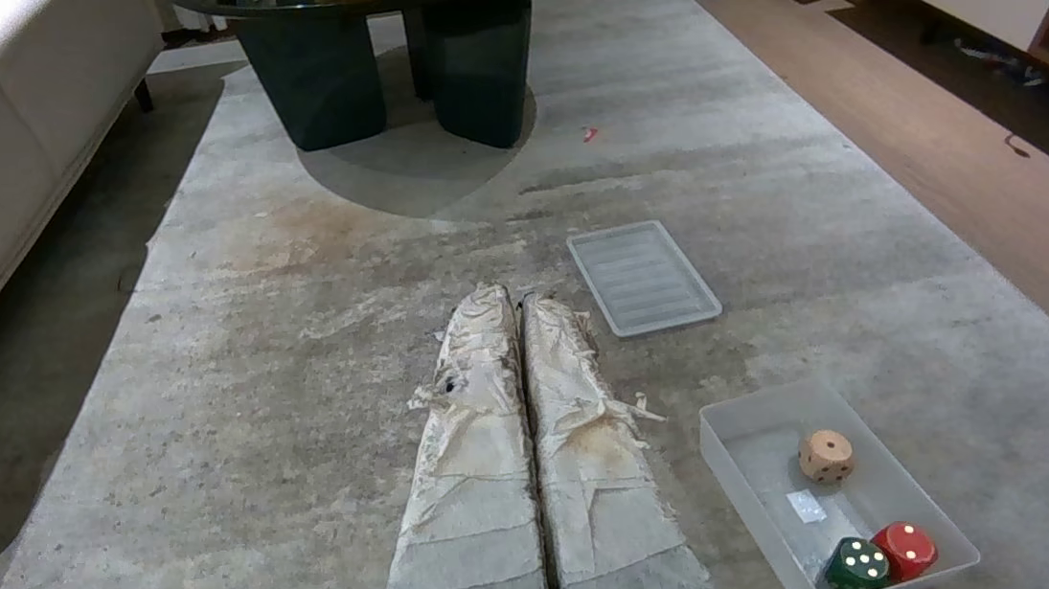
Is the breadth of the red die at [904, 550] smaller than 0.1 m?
Yes.
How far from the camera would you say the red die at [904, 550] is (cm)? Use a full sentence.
The range from the camera to the red die at [904, 550] is 65.5 cm.
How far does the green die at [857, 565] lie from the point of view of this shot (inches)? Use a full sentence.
The distance between the lens and the green die at [857, 565] is 25.6 in.
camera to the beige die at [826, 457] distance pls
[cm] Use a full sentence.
The beige die at [826, 457] has a depth from the camera of 74.3 cm.
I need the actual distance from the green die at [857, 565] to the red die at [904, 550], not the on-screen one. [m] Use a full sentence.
The Euclidean distance from the green die at [857, 565] to the red die at [904, 550] measures 0.057 m.
